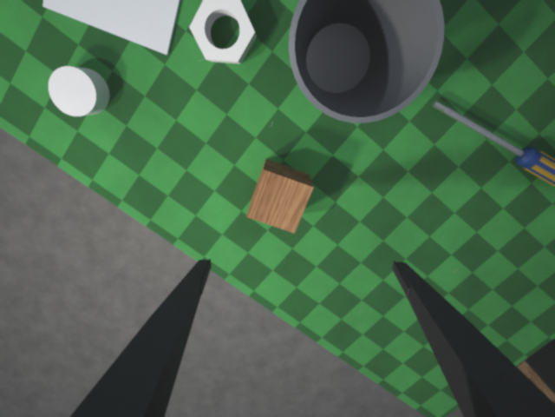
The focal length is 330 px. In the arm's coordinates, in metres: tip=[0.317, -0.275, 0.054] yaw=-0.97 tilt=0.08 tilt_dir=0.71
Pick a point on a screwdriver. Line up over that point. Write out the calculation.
Screwdriver: at (523, 155)
Spot straight below the gripper: (297, 220)
Gap right in the image: about 0.178 m
Gap up in the image: about 0.047 m
Image right, in the arm's axes = (cos(yaw), sin(yaw)) = (cos(-0.97), sin(-0.97)) = (0.565, -0.825)
Image up, in the arm's axes = (-sin(yaw), cos(yaw)) = (0.825, 0.565)
Move = gap right * image right + gap up * image up = 0.178 * (0.565, -0.825) + 0.047 * (0.825, 0.565) = (0.139, -0.120) m
New position = tip + move = (0.317, -0.275) + (0.139, -0.120) = (0.456, -0.395) m
Length of the move = sqrt(0.139^2 + (-0.120)^2) = 0.184 m
Lined up already (within 0.02 m)? 0.184 >= 0.02, so no
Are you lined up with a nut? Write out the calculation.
Nut: at (205, 24)
Spot straight below the gripper: (297, 220)
Gap right in the image: about -0.065 m
Gap up in the image: about 0.135 m
Image right, in the arm's axes = (cos(yaw), sin(yaw)) = (cos(-0.97), sin(-0.97)) = (0.565, -0.825)
Image up, in the arm's axes = (-sin(yaw), cos(yaw)) = (0.825, 0.565)
Move = gap right * image right + gap up * image up = -0.065 * (0.565, -0.825) + 0.135 * (0.825, 0.565) = (0.075, 0.130) m
New position = tip + move = (0.317, -0.275) + (0.075, 0.130) = (0.392, -0.145) m
Length of the move = sqrt(0.075^2 + 0.130^2) = 0.150 m
Lined up (within 0.02 m)? 0.150 >= 0.02, so no
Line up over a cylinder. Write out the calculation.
Cylinder: at (78, 90)
Spot straight below the gripper: (297, 220)
Gap right in the image: about -0.161 m
Gap up in the image: about 0.091 m
Image right, in the arm's axes = (cos(yaw), sin(yaw)) = (cos(-0.97), sin(-0.97)) = (0.565, -0.825)
Image up, in the arm's axes = (-sin(yaw), cos(yaw)) = (0.825, 0.565)
Move = gap right * image right + gap up * image up = -0.161 * (0.565, -0.825) + 0.091 * (0.825, 0.565) = (-0.016, 0.184) m
New position = tip + move = (0.317, -0.275) + (-0.016, 0.184) = (0.301, -0.091) m
Length of the move = sqrt((-0.016)^2 + 0.184^2) = 0.185 m
Lined up already (within 0.02 m)? 0.185 >= 0.02, so no
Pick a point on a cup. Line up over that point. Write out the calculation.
Cup: at (364, 54)
Spot straight below the gripper: (297, 220)
Gap right in the image: about 0.048 m
Gap up in the image: about 0.119 m
Image right, in the arm's axes = (cos(yaw), sin(yaw)) = (cos(-0.97), sin(-0.97)) = (0.565, -0.825)
Image up, in the arm's axes = (-sin(yaw), cos(yaw)) = (0.825, 0.565)
Move = gap right * image right + gap up * image up = 0.048 * (0.565, -0.825) + 0.119 * (0.825, 0.565) = (0.125, 0.028) m
New position = tip + move = (0.317, -0.275) + (0.125, 0.028) = (0.442, -0.247) m
Length of the move = sqrt(0.125^2 + 0.028^2) = 0.128 m
Lined up already (within 0.02 m)? 0.128 >= 0.02, so no
